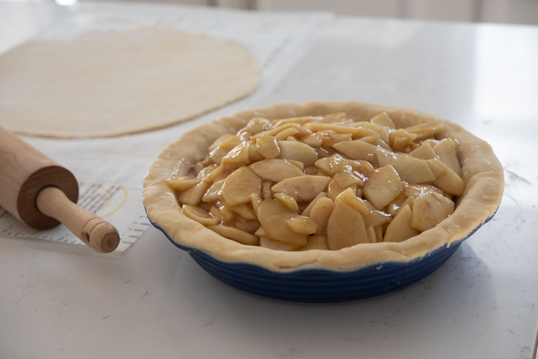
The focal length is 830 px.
Query: Distance from camera: which is greater, the rolling pin handle or the blue ceramic pie dish?
Result: I'd go with the rolling pin handle.
Query: Distance of the apple slice near (302, 187) from the lens?
Result: The camera is 61.6 centimeters from the apple slice near (302, 187).
Query: please estimate depth for pixel (347, 255)
Result: I'd estimate 55.0 centimeters.
Query: Which one is closer to the lens, pixel (311, 288) or pixel (132, 224), in this image?
Result: pixel (311, 288)
Query: Compute the norm of the vector from the apple slice near (302, 187) to the apple pie near (324, 185).
Result: roughly 1.6 centimeters
Query: Report the point-to-point distance between the blue ceramic pie dish near (321, 279) and the rolling pin handle near (78, 219).
Result: 20.8 centimeters or so.
Query: What depth does the camera see the apple pie at?
Result: Roughly 61.8 centimeters.
